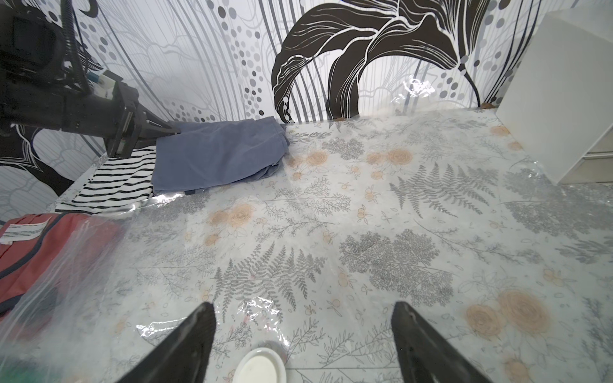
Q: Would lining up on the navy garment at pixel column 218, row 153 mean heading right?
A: No
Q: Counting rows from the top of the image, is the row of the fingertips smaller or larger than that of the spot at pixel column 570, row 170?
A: Larger
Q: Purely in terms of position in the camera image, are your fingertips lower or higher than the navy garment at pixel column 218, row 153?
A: Lower
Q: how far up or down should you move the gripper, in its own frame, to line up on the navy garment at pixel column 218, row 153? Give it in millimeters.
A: Down 37 mm
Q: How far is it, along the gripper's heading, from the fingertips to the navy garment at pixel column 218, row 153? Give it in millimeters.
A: 341 mm
